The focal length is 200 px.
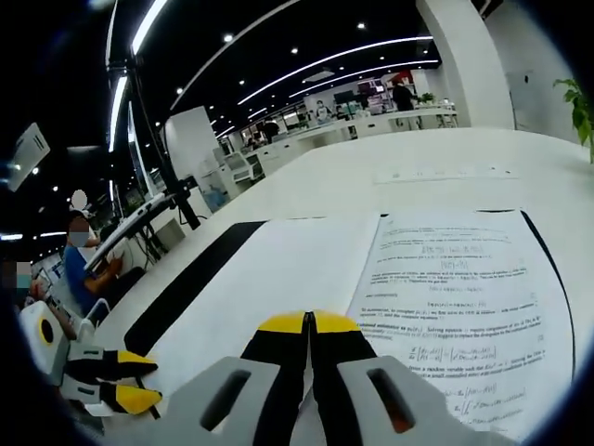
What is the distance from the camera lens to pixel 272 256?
0.230 metres

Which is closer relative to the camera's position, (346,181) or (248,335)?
(248,335)

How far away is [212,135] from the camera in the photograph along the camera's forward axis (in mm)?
4106

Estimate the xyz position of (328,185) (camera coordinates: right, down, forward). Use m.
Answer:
(0.047, -0.088, 0.398)

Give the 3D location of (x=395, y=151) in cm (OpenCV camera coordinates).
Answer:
(24.6, -20.6, 46.4)

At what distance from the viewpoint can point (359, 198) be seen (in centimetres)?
29.4

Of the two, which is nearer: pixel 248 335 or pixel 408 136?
pixel 248 335

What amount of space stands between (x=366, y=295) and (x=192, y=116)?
5288 millimetres

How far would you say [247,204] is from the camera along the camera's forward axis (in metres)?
0.481

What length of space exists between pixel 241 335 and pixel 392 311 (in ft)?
0.387

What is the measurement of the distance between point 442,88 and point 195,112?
22.707 ft

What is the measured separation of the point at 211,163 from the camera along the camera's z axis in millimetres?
3963

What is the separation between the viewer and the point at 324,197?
0.344 metres

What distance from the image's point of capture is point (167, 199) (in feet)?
1.244

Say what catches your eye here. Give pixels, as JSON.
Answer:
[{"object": "seated person", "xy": [79, 273]}]

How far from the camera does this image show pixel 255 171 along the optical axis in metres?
3.026

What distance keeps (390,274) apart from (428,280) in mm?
31

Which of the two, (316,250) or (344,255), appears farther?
(316,250)
